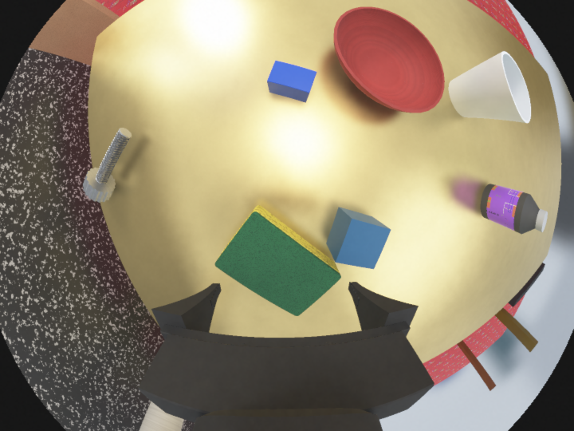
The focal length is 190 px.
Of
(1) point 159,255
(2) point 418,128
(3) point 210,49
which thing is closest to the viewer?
(3) point 210,49

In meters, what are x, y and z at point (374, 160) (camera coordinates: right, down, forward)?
(0.095, -0.060, 0.187)

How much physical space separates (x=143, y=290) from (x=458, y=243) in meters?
0.515

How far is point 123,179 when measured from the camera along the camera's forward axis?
0.613 ft

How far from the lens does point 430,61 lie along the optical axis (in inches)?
4.87

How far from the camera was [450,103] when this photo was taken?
16.2 centimetres

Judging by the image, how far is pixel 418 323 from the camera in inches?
10.43

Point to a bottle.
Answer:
(497, 209)

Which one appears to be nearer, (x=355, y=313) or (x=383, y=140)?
(x=383, y=140)

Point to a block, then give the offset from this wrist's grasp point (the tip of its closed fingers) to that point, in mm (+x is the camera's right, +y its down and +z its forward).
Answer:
(291, 81), offset (5, -164, 20)

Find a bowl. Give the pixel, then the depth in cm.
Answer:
(389, 59), 14.9 cm

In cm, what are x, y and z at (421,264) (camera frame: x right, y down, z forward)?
(19.6, 7.2, 22.6)

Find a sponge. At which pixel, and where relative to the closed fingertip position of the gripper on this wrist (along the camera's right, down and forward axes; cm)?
(277, 263), offset (-0.7, -0.1, 6.4)

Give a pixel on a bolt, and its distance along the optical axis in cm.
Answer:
(100, 181), 15.8 cm

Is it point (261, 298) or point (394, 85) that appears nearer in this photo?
point (394, 85)

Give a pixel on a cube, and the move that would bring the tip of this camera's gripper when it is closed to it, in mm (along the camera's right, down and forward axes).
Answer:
(356, 239), offset (64, -26, 46)

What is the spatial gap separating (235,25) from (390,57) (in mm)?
185

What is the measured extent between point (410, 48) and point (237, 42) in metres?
0.201

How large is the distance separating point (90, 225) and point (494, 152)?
29.36 inches

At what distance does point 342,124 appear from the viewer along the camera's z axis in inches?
6.97

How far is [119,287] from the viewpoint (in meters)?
0.270

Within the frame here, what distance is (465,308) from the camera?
0.270m

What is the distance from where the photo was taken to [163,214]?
0.659 ft
